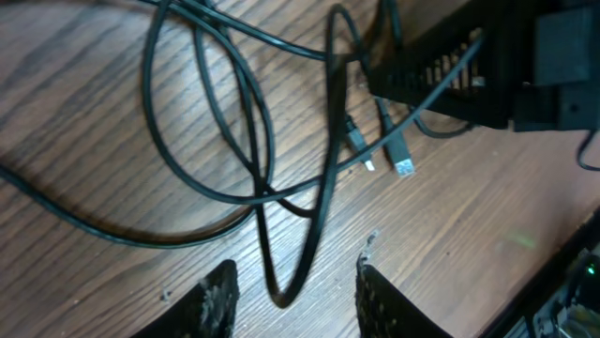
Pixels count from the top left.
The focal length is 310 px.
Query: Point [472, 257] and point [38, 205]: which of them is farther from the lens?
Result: Point [472, 257].
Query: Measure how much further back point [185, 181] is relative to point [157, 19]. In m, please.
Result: 0.025 meters.
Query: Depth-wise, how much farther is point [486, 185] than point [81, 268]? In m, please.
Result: 0.137 meters.
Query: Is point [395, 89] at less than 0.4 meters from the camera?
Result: Yes.
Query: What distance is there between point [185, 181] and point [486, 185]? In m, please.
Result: 0.278 meters.
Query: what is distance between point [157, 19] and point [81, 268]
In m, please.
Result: 0.134 meters.
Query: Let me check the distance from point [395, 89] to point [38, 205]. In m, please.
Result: 0.199 meters.
